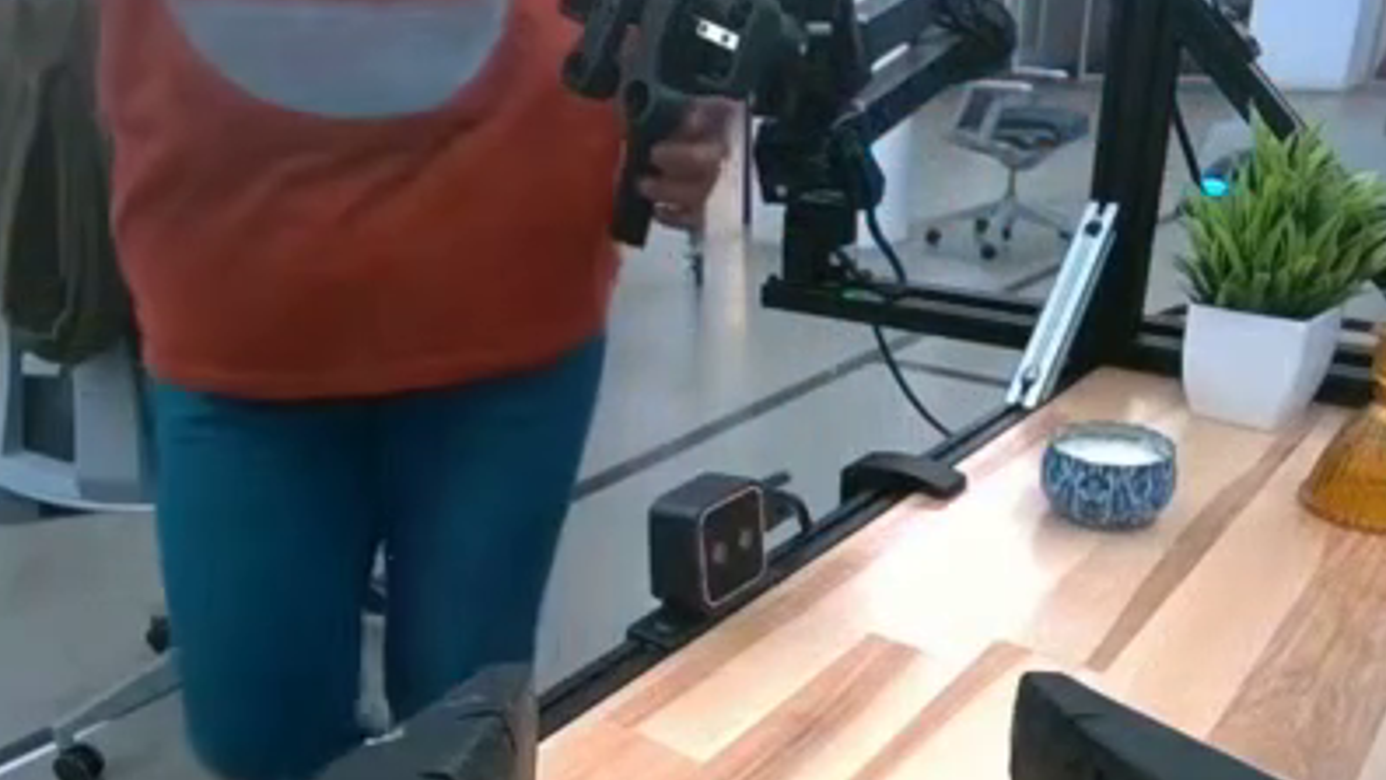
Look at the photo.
Before the grasp: does the blue-patterned cup fit within a 10 centimeters grip aperture?
Yes.

How far off is the blue-patterned cup from whoever took this picture in centimetres? Number only.
53.9

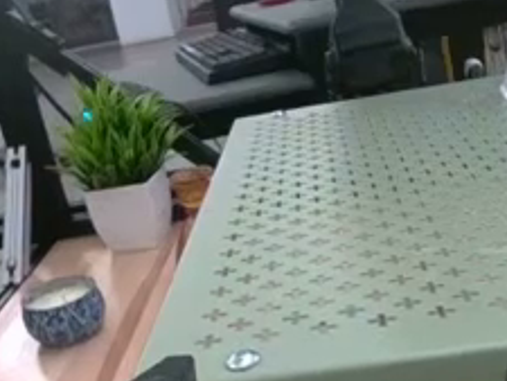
Before the grasp: does the round blue patterned tin fit within a 3 centimeters grip aperture?
No.

How far off is the round blue patterned tin from whoever took this picture in centimetres? Number only.
55.2

